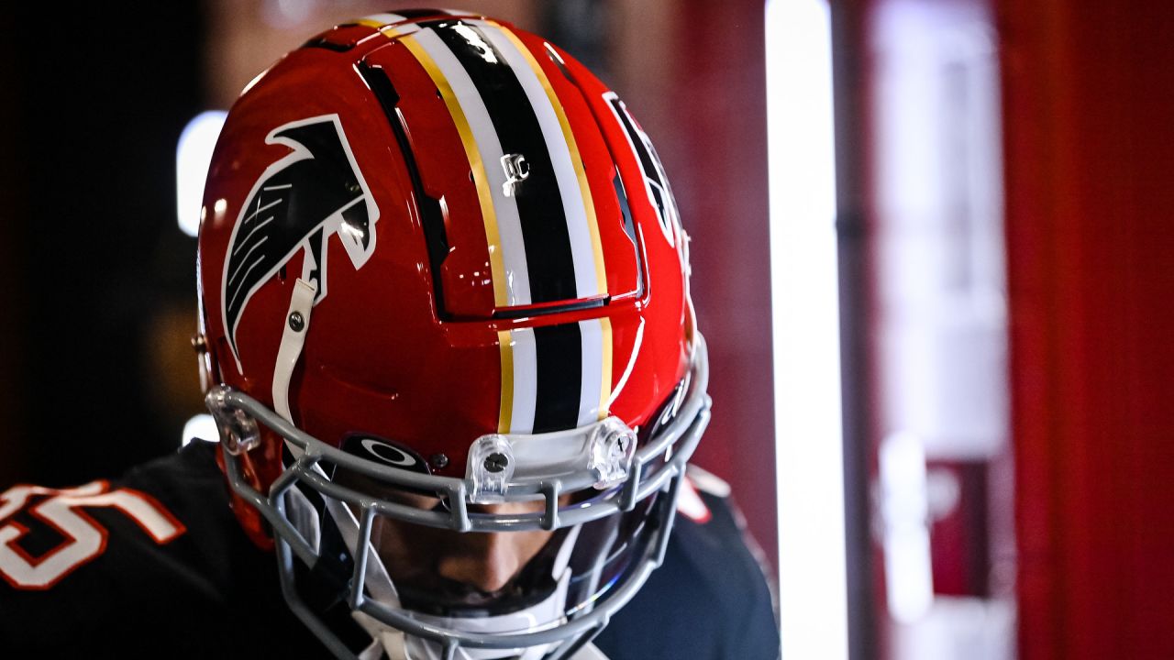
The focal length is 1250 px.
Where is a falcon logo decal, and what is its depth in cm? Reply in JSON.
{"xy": [298, 214], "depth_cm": 58.7}
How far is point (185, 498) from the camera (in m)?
0.691
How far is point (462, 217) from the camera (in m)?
0.569
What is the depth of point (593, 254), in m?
0.575
